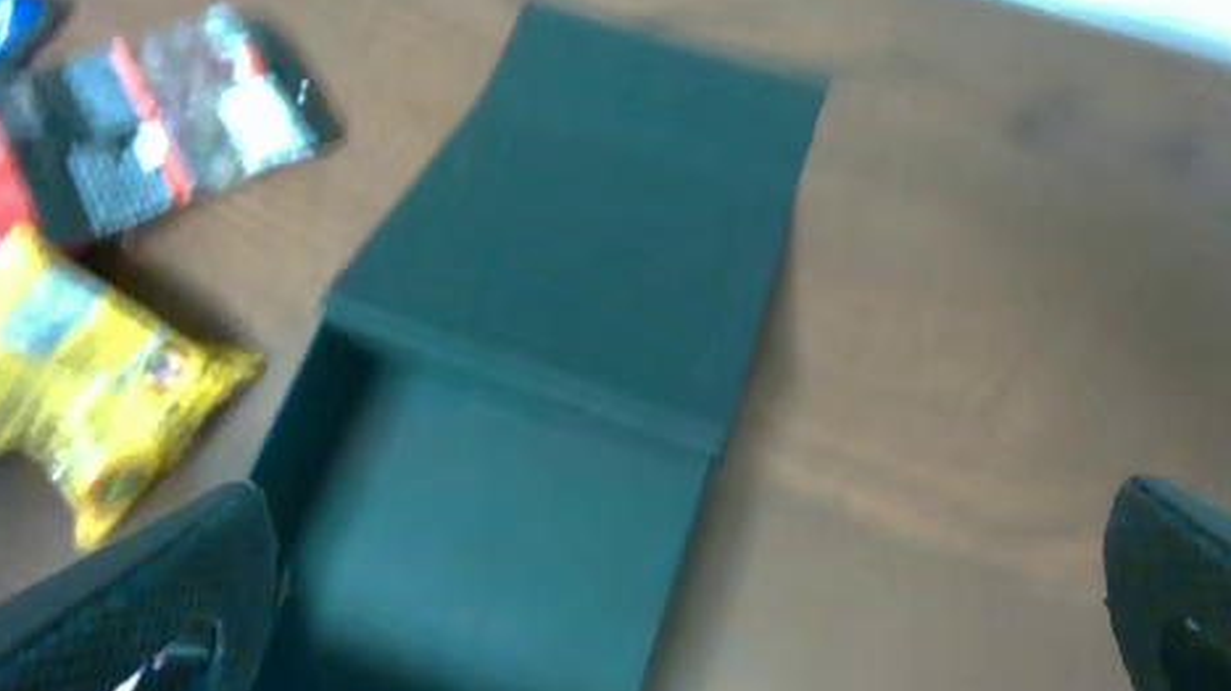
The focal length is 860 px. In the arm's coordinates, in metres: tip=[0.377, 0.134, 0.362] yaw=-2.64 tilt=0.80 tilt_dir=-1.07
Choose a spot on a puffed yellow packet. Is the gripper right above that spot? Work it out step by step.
Puffed yellow packet: at (61, 381)
Going straight down, the gripper lands at: (676, 562)
Offset right in the image ≈ -0.306 m
Offset up in the image ≈ 0.080 m
Image right, in the arm's axes = (cos(yaw), sin(yaw)) = (cos(-2.64), sin(-2.64)) = (-0.877, -0.481)
Image up, in the arm's axes = (-sin(yaw), cos(yaw)) = (0.481, -0.877)
Move = offset right × image right + offset up × image up = -0.306 × (-0.877, -0.481) + 0.080 × (0.481, -0.877) = (0.307, 0.077) m
Target = tip + move = (0.377, 0.134) + (0.307, 0.077) = (0.684, 0.211) m
Length of the move = √(0.307² + 0.077²) = 0.317 m
Lined up (within 0.02 m)? 0.317 ≥ 0.02, so no
